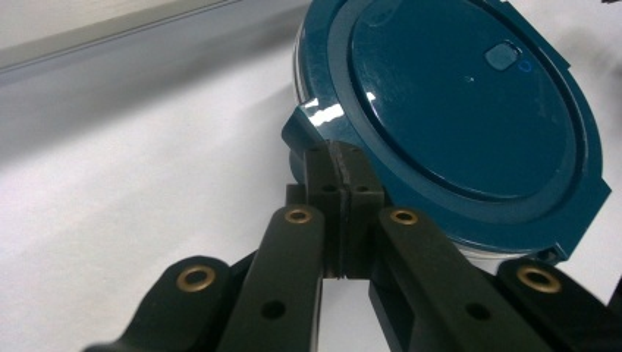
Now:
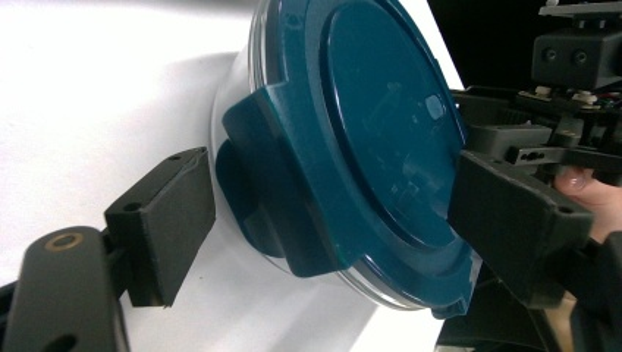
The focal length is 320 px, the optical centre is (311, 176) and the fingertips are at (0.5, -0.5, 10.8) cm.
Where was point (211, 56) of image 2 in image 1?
[285, 89]
